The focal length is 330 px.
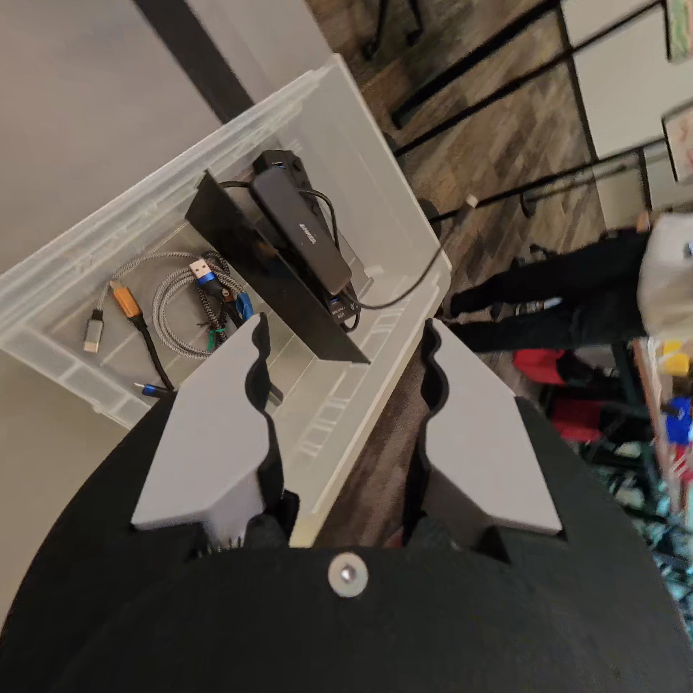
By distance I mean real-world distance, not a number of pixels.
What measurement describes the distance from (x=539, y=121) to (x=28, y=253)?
3633mm

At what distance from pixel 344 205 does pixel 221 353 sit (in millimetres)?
295

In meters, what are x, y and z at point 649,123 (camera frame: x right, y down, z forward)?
(2.950, -2.159, 3.214)

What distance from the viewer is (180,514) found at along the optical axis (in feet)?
0.20

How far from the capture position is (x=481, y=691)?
1.52 inches

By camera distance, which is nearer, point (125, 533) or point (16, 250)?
point (125, 533)

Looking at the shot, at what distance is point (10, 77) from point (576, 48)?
4.361 feet

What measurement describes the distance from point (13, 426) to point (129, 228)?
0.487ft

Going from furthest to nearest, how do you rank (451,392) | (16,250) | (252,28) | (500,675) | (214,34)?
(252,28)
(214,34)
(16,250)
(451,392)
(500,675)

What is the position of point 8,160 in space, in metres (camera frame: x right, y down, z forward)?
(-0.216, -0.118, 0.211)

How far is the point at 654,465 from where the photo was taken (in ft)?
8.00

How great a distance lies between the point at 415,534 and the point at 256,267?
0.25 metres

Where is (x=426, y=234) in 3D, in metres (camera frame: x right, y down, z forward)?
(0.082, -0.113, 0.331)

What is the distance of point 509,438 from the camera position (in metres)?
0.08

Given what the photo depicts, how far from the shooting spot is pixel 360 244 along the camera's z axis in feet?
1.26

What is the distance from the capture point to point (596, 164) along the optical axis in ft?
3.80

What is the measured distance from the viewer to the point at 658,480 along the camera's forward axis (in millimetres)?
2555

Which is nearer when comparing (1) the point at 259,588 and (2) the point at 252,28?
(1) the point at 259,588

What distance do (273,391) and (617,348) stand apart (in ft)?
7.16

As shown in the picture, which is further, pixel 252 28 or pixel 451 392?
pixel 252 28

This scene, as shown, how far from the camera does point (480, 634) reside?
0.142ft

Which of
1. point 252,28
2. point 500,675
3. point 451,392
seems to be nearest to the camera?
point 500,675

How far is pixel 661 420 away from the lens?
2.08 m
